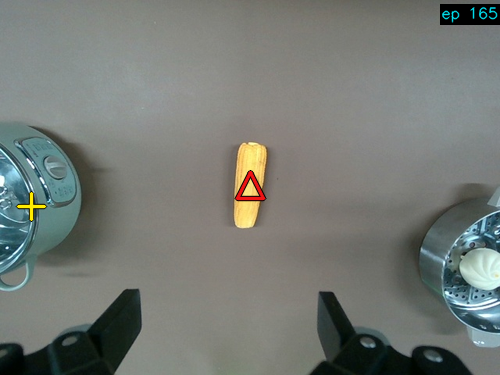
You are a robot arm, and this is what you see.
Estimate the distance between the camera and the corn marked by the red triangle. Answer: around 53.1 centimetres
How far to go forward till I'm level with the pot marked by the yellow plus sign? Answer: around 29.4 centimetres
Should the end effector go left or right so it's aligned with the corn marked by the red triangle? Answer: right
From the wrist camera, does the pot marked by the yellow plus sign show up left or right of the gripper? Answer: left
